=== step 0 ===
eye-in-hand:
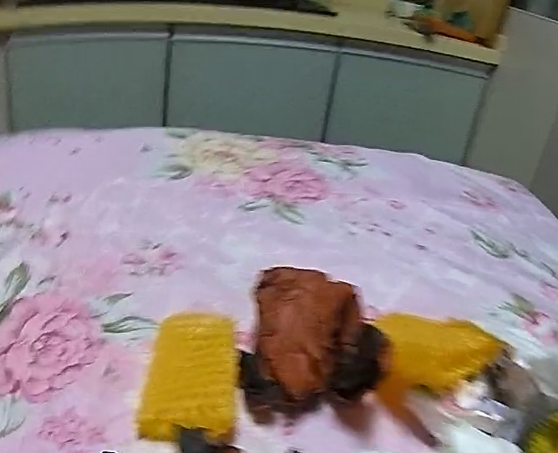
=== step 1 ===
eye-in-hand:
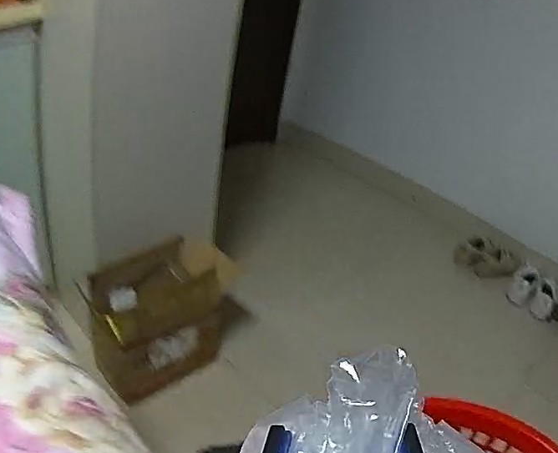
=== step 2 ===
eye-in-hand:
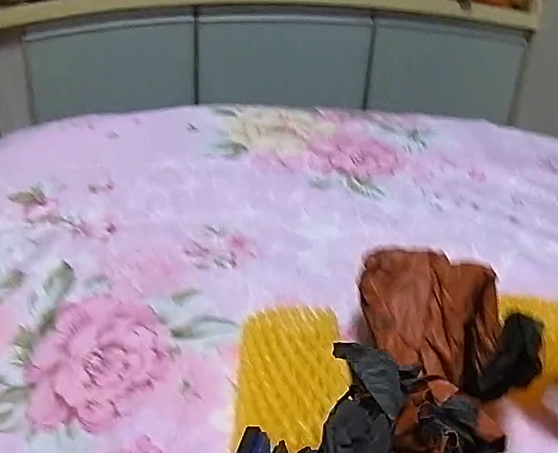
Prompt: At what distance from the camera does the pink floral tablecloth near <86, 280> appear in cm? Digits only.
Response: 27.2

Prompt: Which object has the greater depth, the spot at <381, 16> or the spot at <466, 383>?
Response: spot at <381, 16>

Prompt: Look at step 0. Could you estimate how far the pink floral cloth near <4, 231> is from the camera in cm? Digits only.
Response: 35.4

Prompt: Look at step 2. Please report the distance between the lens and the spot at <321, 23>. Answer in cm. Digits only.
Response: 101.0

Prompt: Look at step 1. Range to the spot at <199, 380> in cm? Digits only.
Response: 114.0

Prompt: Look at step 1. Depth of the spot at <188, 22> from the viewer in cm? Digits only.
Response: 91.7

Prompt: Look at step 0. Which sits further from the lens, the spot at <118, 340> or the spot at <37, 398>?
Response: spot at <118, 340>

